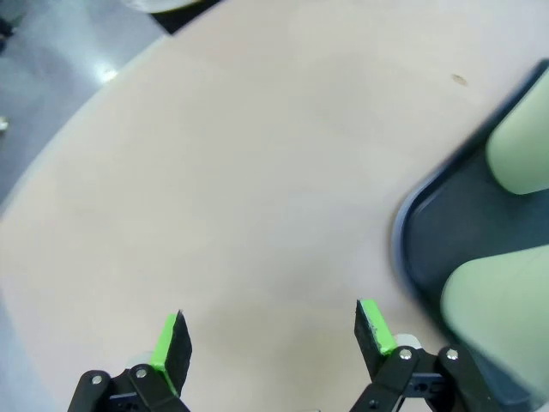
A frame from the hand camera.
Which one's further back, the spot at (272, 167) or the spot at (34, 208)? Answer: spot at (34, 208)
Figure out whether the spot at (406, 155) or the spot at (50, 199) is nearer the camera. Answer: spot at (406, 155)
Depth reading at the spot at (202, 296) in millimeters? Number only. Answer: 256
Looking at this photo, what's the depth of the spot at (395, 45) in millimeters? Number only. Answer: 259
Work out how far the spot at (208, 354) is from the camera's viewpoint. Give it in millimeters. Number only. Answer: 248
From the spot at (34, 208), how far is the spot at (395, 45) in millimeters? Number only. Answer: 445
